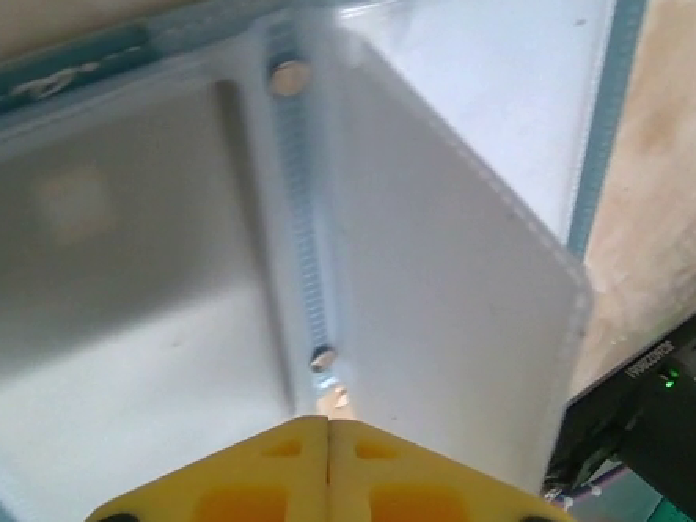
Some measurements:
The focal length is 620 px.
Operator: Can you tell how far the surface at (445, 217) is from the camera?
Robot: Approx. 8.8 cm
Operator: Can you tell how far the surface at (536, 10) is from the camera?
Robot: Approx. 11.4 cm
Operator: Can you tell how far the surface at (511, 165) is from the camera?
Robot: Approx. 14.1 cm
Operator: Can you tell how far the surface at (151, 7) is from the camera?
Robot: Approx. 8.2 cm
